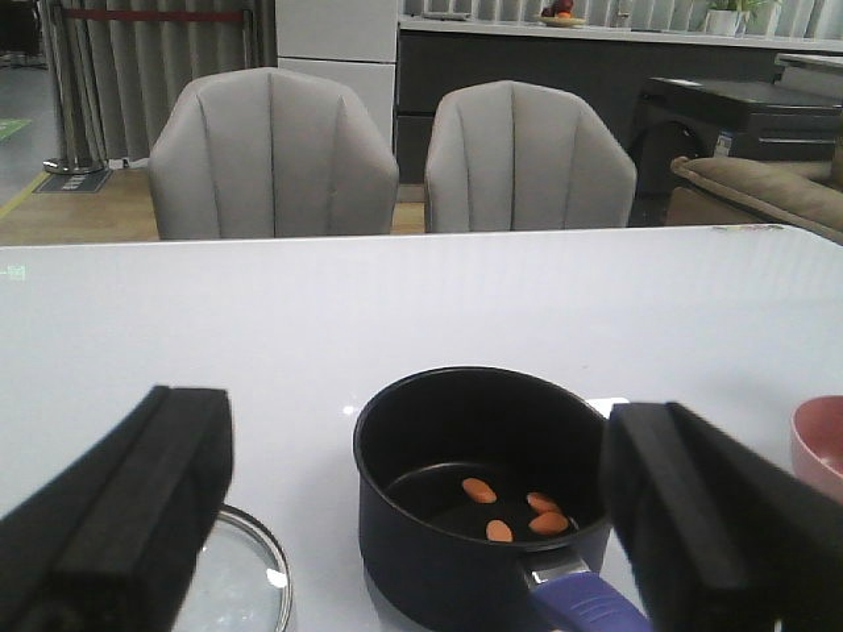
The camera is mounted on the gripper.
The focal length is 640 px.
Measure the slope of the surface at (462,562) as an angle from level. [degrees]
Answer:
around 87°
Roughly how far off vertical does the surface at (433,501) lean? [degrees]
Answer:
around 86°
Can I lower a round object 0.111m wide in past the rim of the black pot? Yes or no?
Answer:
yes
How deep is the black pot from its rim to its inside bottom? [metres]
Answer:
around 0.082m
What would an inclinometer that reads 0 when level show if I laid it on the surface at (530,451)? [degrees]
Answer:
around 87°
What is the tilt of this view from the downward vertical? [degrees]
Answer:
around 62°
